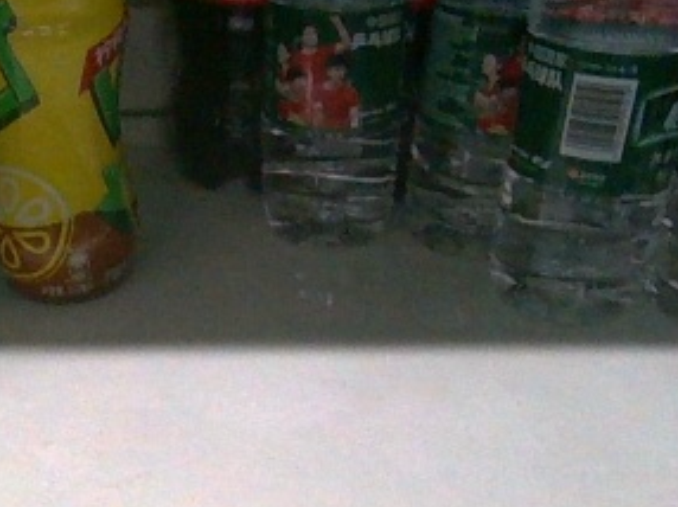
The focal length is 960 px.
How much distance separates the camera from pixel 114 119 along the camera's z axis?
1.270ft

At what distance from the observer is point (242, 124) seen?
497 mm

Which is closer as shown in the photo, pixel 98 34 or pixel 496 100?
pixel 98 34

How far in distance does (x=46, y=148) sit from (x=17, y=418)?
0.353 ft

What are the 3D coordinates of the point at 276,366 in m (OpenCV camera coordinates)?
(-0.025, 0.045, 0.377)

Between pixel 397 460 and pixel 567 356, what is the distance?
0.340 feet

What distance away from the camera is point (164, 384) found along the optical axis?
1.175 ft

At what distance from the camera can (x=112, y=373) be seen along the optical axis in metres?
0.361

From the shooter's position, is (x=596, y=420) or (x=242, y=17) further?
(x=242, y=17)

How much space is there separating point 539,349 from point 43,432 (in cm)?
20.3

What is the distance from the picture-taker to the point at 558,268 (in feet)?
1.342

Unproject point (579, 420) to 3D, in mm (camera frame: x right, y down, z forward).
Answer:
(88, 62, 360)

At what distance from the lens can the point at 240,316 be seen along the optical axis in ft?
1.341

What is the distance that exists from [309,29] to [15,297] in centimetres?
17.4

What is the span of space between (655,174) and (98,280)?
22.9 cm

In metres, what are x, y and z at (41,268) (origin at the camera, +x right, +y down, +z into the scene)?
(-0.124, 0.006, 0.387)

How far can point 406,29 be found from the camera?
0.439 m

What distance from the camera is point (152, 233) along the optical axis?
475 millimetres

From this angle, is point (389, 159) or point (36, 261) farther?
point (389, 159)

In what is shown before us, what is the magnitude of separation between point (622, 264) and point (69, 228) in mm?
227

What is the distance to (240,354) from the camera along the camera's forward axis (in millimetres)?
381
